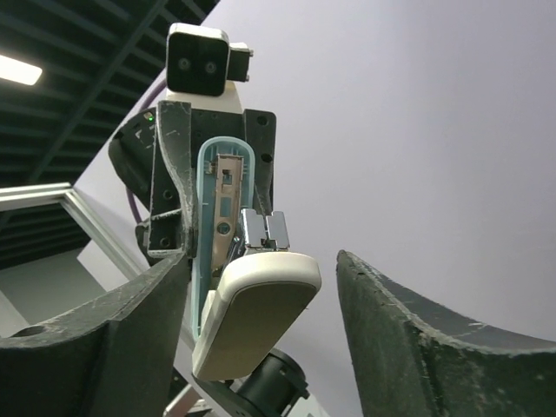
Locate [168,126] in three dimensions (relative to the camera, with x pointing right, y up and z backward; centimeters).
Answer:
(-6.8, 5.1, -23.1)

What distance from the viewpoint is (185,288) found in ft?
0.428

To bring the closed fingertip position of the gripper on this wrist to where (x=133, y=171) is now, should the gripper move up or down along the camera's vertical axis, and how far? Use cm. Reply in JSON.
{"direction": "up", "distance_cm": 6.1}

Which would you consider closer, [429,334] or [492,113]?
[429,334]

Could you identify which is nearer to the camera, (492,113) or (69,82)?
(492,113)

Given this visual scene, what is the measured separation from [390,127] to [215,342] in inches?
23.38

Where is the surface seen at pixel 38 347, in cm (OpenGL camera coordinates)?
(-3.4, -2.0, -5.1)

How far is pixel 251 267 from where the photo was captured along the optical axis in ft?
0.368

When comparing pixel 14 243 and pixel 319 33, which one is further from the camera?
pixel 14 243

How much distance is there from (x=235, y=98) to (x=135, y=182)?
0.126 metres

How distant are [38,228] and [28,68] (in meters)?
1.652

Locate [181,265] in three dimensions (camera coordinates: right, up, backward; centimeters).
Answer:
(-3.2, -1.9, -12.5)

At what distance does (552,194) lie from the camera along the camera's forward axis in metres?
0.614

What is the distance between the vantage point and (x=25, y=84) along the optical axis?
6.886ft

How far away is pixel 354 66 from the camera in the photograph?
66.0 centimetres

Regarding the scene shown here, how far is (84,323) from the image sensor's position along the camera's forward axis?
0.076m

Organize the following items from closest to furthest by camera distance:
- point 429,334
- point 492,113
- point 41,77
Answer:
point 429,334 → point 492,113 → point 41,77

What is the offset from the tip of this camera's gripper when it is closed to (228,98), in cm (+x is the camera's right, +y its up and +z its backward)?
(-2.9, 11.0, -13.3)

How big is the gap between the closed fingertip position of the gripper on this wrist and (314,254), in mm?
587

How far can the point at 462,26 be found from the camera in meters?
0.612

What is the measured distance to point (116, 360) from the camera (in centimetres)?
7.2

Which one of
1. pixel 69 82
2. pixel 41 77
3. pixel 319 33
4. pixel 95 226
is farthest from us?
pixel 69 82

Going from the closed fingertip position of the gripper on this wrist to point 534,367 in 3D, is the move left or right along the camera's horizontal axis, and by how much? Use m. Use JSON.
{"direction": "right", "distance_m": 0.036}

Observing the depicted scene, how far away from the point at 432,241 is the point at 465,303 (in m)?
0.124

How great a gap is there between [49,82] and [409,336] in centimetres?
265.3

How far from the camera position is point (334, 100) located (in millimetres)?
677
